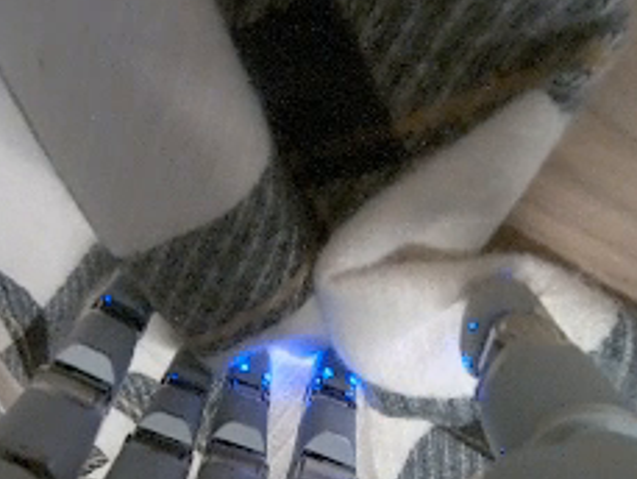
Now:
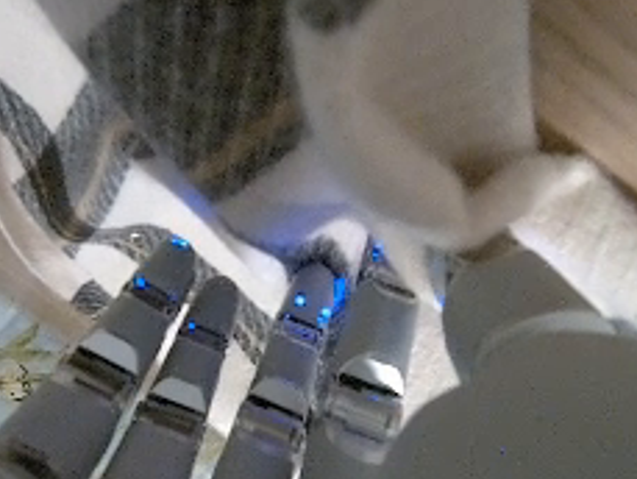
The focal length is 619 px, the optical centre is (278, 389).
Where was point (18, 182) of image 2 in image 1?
[4, 350]
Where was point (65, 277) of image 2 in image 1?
hidden
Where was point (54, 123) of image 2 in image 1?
[44, 300]
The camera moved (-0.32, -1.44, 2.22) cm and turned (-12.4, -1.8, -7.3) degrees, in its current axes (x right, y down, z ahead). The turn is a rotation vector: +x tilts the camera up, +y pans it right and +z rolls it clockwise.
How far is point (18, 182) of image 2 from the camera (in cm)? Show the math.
Same point in image 1: (4, 350)
Lens distortion: small, but non-square pixels can throw off triangulation
Depth by eye ≈ 26.3 cm
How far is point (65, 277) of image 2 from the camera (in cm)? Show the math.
Same point in image 1: hidden, so can't triangulate
Depth by eye ≈ 34.3 cm
